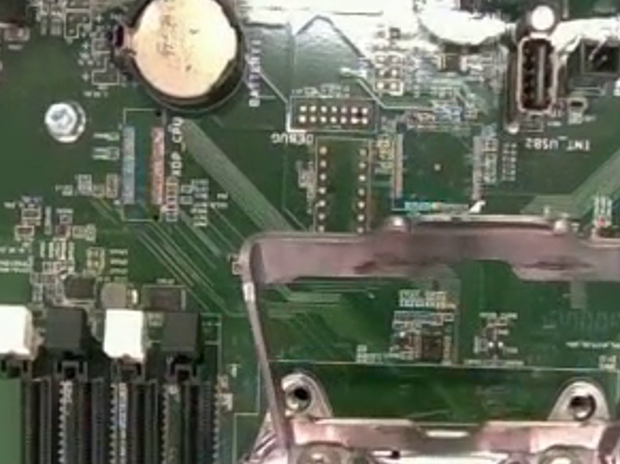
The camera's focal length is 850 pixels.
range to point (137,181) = 0.173 m.
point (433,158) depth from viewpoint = 0.168 m.
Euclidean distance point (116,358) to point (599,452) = 0.095 m.
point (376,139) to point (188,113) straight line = 0.037 m.
